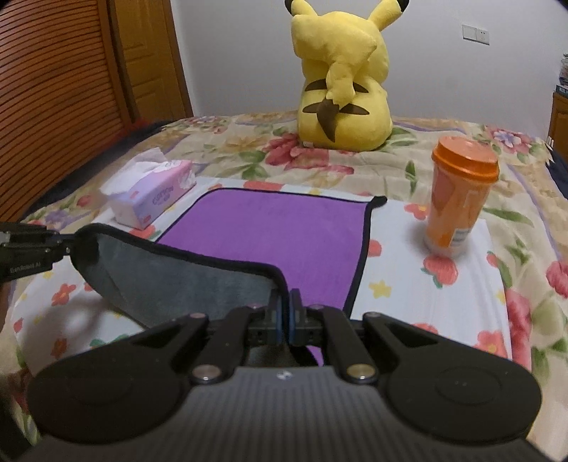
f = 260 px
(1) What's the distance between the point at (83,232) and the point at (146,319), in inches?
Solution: 4
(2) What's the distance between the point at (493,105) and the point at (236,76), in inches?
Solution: 65
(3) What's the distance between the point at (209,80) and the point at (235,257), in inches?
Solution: 71
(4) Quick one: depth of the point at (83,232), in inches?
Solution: 7
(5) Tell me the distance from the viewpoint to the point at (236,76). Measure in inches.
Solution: 61
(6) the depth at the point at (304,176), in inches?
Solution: 20
